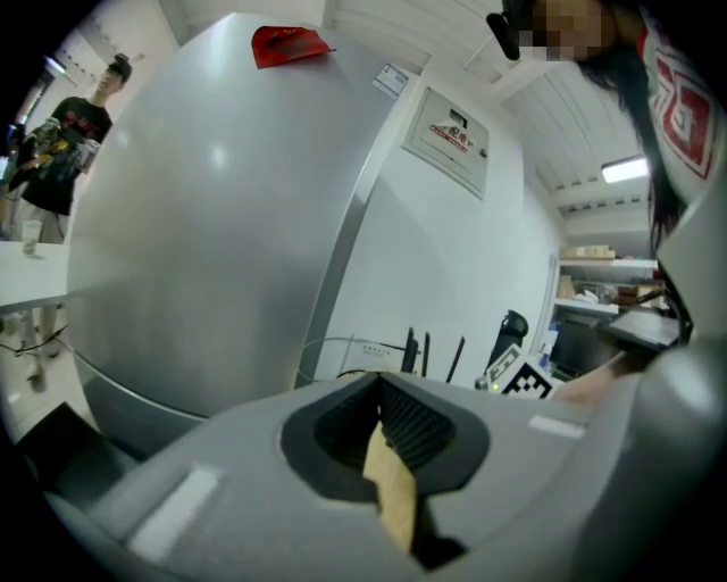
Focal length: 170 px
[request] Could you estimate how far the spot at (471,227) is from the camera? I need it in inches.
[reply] Close to 27.0 inches.
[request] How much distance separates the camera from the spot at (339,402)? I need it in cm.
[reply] Its depth is about 7.0 centimeters.
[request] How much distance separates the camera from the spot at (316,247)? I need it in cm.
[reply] Roughly 24.2 centimeters.
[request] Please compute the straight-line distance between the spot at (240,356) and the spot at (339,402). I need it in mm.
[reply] The distance is about 232 millimeters.
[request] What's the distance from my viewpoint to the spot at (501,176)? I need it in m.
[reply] 0.724 meters.
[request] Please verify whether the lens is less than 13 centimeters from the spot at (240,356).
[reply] No.
